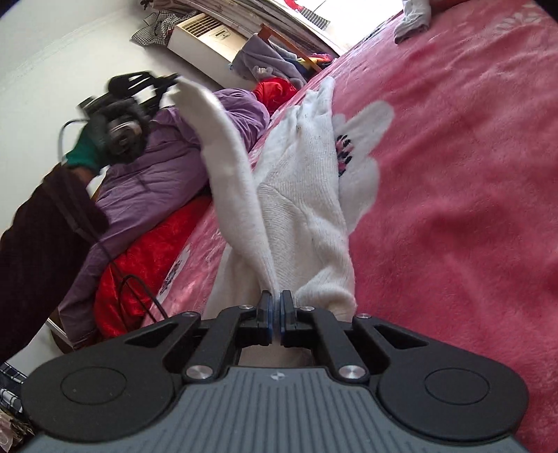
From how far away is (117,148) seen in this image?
0.283m

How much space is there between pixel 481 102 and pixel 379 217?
10.9 cm

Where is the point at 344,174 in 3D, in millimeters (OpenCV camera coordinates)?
(59, -53, 217)

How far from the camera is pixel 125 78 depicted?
0.999ft

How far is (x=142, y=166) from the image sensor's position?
0.868m

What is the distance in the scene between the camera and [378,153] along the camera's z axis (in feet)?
0.620

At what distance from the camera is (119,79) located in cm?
29.8

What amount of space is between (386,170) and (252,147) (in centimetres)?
78.7

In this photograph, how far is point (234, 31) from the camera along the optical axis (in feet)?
5.704

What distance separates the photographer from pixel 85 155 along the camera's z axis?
0.890 ft

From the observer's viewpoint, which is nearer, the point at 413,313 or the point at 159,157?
the point at 413,313

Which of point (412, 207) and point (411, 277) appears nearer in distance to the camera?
point (411, 277)

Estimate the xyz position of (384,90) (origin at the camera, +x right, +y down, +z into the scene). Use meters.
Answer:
(0.120, -0.162, 0.238)

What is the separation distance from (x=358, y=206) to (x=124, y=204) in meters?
0.853

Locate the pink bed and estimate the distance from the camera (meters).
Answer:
(470,209), 0.095 meters

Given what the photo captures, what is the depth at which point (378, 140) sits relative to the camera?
199mm

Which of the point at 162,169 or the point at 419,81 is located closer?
the point at 419,81

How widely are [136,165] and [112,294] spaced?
49.2cm
